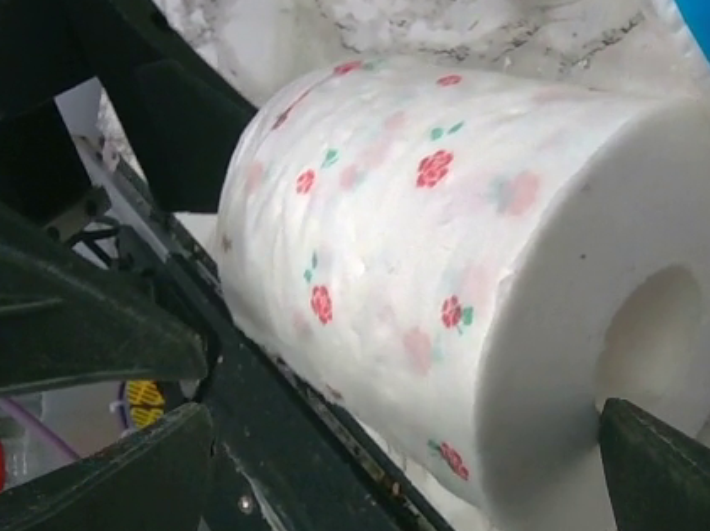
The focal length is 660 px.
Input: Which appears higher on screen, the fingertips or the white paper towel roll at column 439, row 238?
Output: the white paper towel roll at column 439, row 238
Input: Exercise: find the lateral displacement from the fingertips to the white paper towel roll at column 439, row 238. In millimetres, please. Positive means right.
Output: 8
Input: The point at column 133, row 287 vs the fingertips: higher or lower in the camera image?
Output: higher
